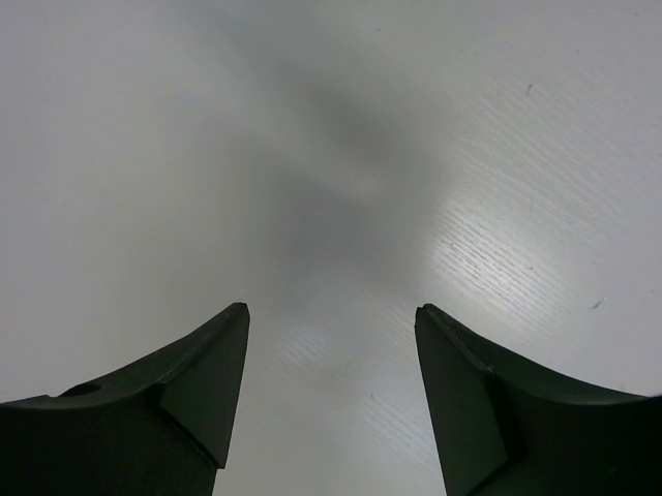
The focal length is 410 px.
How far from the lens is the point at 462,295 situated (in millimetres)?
252

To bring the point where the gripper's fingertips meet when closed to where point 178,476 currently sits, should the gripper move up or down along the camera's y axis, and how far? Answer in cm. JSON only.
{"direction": "down", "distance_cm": 2.4}

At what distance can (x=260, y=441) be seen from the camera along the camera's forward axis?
0.291 m

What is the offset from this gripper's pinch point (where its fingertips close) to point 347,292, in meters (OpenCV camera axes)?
(0.008, 0.004, 0.112)

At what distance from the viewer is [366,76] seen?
23.6 cm

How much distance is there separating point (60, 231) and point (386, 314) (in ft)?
0.761

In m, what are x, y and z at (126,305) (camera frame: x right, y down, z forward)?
(-0.149, 0.037, 0.284)

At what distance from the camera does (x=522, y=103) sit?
0.747 feet

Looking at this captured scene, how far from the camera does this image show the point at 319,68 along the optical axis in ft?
0.781

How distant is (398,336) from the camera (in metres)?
0.262

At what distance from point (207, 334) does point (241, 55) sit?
0.194 m

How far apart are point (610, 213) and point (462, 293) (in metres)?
0.095

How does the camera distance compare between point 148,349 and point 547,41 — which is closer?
point 547,41

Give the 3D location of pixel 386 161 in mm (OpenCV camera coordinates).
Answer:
(28, -55, 243)

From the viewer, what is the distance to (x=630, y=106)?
221mm

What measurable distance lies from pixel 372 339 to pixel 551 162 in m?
0.151

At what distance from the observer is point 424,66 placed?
23.1 cm

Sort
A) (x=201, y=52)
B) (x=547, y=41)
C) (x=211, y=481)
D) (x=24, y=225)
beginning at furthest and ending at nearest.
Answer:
(x=24, y=225)
(x=201, y=52)
(x=547, y=41)
(x=211, y=481)

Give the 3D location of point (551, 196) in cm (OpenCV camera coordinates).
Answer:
(12.4, -3.3, 23.5)

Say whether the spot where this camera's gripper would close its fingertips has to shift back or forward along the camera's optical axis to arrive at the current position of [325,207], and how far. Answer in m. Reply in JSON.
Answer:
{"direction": "forward", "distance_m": 0.104}

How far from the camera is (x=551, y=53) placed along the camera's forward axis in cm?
22.1

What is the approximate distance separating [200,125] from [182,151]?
2.0 cm

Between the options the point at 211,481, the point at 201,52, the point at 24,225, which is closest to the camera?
the point at 211,481

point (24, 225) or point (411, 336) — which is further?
point (24, 225)

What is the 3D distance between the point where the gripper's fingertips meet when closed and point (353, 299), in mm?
113

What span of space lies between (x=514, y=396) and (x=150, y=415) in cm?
6.3
